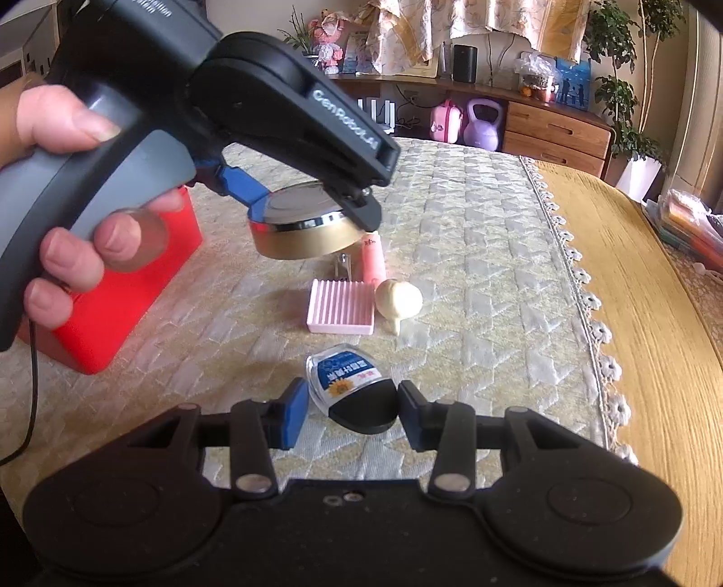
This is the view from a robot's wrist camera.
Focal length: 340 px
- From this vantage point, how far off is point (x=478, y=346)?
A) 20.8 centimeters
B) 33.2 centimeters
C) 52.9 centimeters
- A
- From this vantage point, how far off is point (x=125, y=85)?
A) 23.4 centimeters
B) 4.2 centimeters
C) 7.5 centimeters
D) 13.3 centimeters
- C
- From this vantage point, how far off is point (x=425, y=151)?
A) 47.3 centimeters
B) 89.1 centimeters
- A
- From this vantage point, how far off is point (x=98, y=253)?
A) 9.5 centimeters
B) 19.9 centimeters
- A
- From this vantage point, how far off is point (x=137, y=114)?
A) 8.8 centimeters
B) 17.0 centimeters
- A
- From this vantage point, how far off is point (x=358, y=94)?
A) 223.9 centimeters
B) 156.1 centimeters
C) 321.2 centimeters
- B
